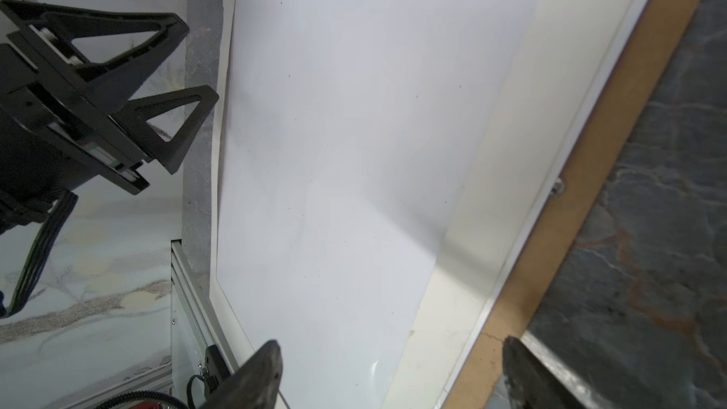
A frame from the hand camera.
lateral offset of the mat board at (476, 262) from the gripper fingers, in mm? Close to 37 mm to the right.
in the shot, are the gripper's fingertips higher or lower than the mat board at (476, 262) The gripper's fingertips are lower in the shot.
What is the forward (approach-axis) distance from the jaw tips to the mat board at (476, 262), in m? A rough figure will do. Looks like 0.03 m.
